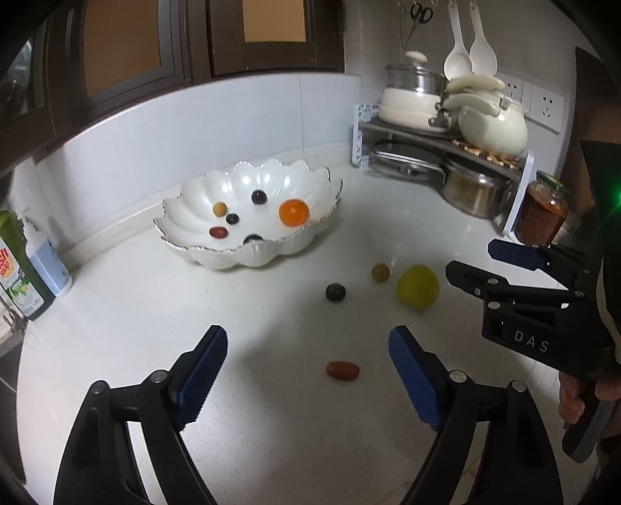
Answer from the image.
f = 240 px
Could you check which is nearer to the camera, point (131, 236) or point (496, 319)?
Point (496, 319)
Point (494, 168) — depth?
29.6 cm
If you measured straight from point (399, 444) to point (352, 282) with a ruler, what would you get?
19.0 cm
How much distance separates the camera from point (352, 282)?
28.5 cm
Is point (399, 444) nearer the camera than point (154, 157) is? (Y/N)
Y
distance from camera to point (224, 174)?
42.4 cm
How far is point (494, 168) located from point (496, 319)?
36.2 cm
